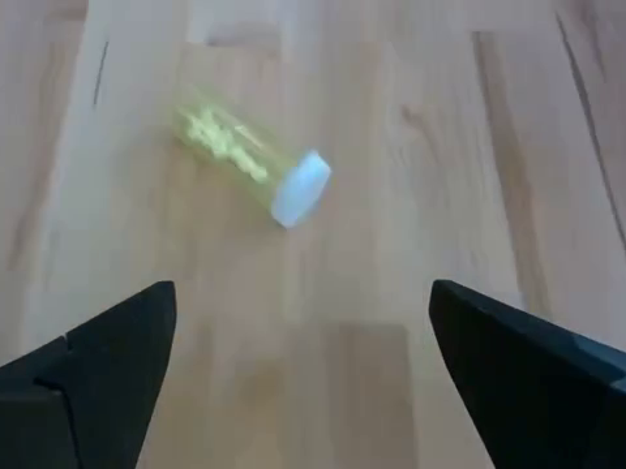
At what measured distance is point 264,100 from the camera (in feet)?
0.58

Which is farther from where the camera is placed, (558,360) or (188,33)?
(188,33)

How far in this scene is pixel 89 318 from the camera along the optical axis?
0.14 meters

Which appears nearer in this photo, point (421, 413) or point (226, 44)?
point (421, 413)

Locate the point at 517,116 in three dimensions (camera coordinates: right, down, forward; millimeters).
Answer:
(87, -51, 190)

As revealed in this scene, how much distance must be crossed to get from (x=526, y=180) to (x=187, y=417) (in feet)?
0.52

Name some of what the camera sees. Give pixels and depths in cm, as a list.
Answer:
- white cap (300,189): 15.2 cm

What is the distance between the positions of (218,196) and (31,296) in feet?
0.25

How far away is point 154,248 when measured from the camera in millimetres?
153

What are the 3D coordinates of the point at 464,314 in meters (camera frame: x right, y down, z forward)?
(0.032, 0.017, 0.094)

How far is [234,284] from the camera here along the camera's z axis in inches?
5.98

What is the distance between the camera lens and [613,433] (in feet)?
0.20

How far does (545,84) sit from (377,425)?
0.16 m

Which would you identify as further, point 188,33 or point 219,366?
point 188,33

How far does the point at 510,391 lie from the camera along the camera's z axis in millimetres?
81

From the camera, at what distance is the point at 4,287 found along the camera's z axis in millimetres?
141

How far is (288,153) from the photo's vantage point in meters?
0.17

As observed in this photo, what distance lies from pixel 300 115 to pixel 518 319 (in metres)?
0.12
